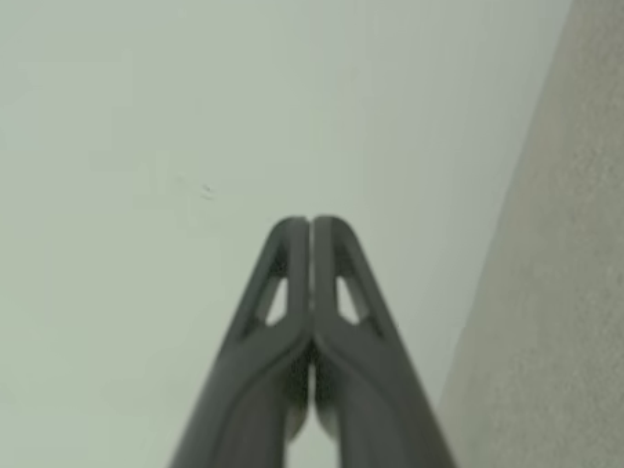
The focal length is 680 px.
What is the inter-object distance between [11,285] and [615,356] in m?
0.617

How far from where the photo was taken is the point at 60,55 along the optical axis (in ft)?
1.895

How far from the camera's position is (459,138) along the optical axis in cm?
64.1

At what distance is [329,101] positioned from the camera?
2.030 ft

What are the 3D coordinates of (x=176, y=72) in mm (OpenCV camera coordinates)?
(-122, -146, 601)

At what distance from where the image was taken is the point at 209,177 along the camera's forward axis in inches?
25.57

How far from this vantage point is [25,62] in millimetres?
577

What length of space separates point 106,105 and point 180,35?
0.305ft

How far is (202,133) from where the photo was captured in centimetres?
63.0

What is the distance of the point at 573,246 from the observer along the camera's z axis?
1.075ft

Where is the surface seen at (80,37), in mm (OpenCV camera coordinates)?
(-199, -170, 575)

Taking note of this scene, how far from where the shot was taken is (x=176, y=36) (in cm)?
58.4

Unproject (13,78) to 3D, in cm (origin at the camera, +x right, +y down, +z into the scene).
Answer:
(-26.2, -13.7, 58.3)

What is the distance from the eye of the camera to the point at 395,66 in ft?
1.966

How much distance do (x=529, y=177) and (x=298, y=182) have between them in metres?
0.296

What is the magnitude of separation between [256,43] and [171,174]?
149 millimetres
